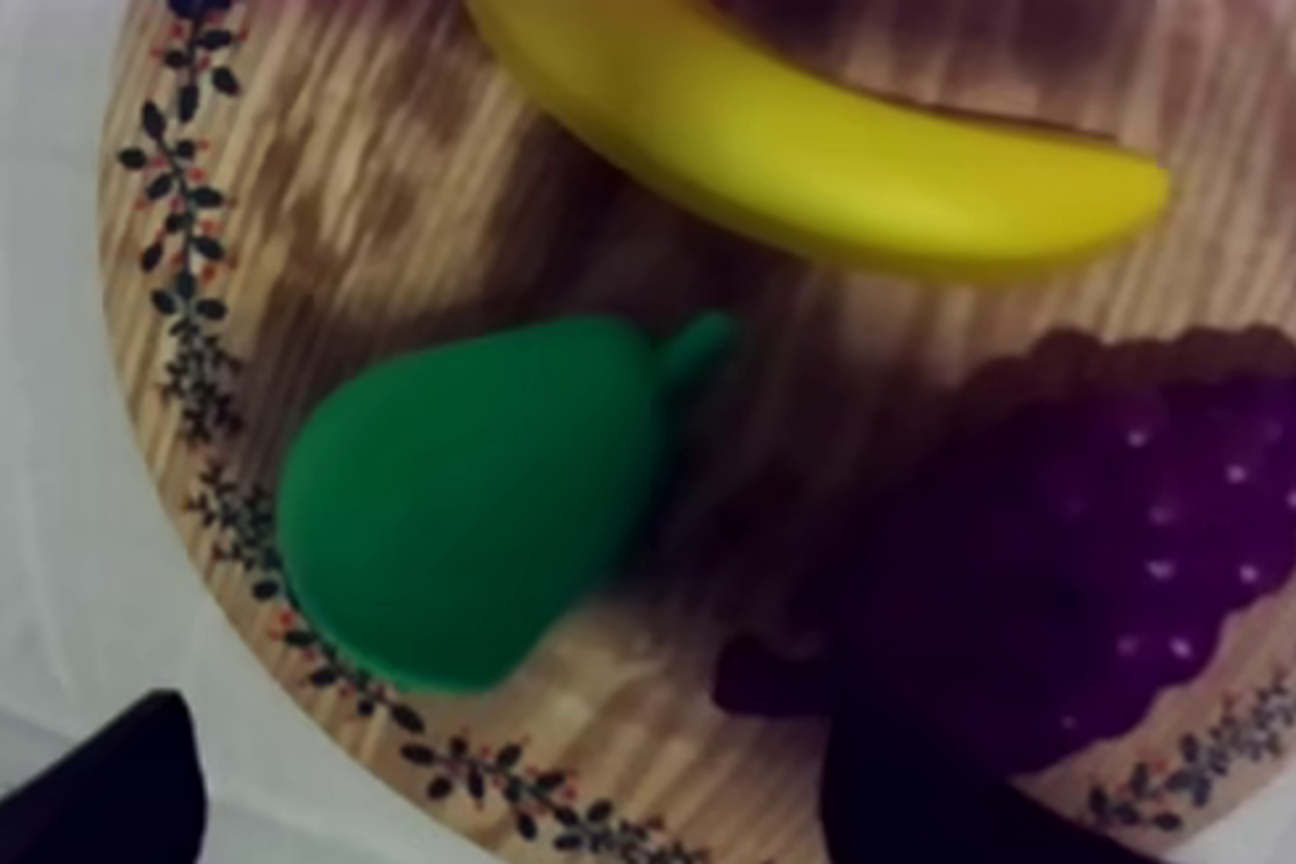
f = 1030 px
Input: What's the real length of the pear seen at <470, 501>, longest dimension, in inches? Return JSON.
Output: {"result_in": 3.1}
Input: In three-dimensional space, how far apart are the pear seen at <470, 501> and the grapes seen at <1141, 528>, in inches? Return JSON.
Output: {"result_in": 4.4}
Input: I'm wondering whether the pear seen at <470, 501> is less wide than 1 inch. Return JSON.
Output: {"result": false}
